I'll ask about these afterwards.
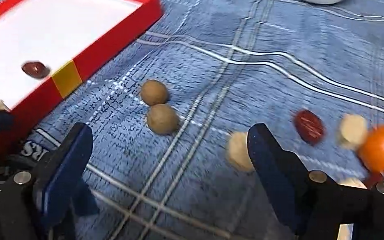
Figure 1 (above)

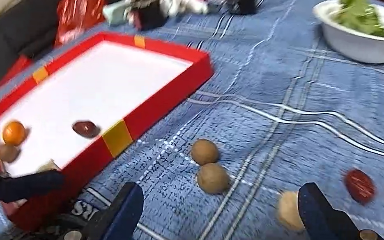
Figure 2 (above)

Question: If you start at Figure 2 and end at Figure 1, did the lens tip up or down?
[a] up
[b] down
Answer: [b] down

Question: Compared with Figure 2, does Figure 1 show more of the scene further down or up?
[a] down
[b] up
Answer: [a] down

